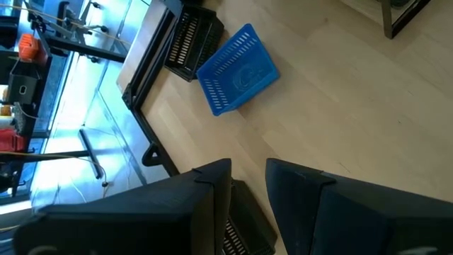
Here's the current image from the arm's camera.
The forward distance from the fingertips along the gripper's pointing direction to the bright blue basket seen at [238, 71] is 42 cm.
